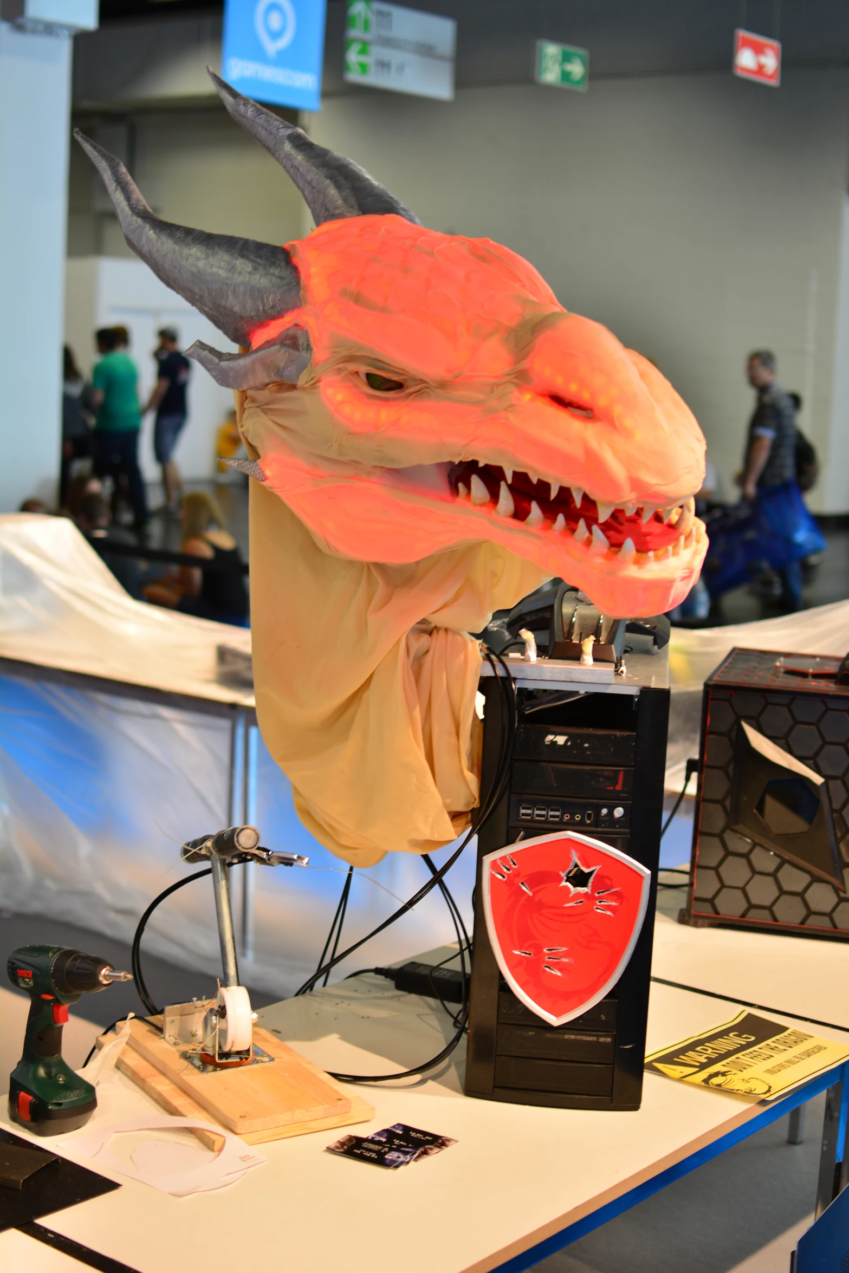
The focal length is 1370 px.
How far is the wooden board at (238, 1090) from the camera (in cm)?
150.9
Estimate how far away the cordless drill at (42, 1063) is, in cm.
144.8
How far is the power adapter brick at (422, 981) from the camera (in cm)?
191.2
